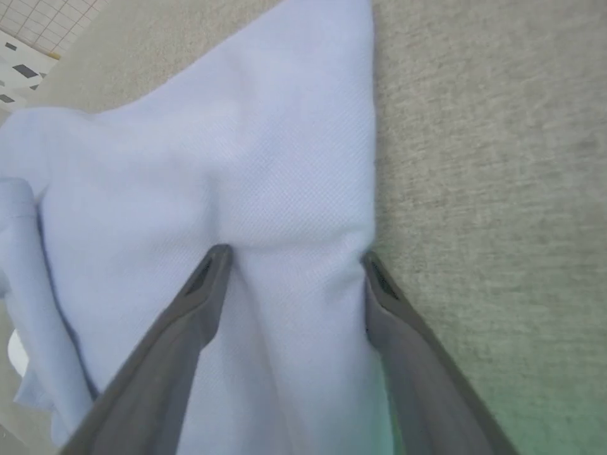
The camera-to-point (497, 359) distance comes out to 7.6 cm.
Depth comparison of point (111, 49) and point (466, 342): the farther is point (111, 49).
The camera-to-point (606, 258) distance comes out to 6.7 cm.
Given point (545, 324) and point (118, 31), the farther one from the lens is point (118, 31).
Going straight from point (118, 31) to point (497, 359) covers 27.5 cm.
